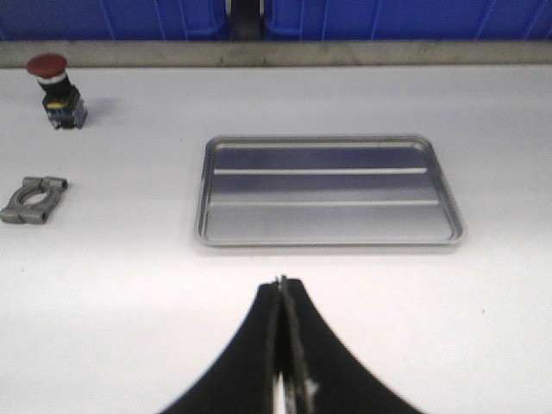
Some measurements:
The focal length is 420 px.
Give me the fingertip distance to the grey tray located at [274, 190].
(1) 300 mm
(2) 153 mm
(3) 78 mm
1
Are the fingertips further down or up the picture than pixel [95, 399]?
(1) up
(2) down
1
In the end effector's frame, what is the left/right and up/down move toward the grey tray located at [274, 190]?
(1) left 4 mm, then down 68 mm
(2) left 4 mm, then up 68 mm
1
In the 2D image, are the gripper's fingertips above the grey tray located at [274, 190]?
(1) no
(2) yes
1
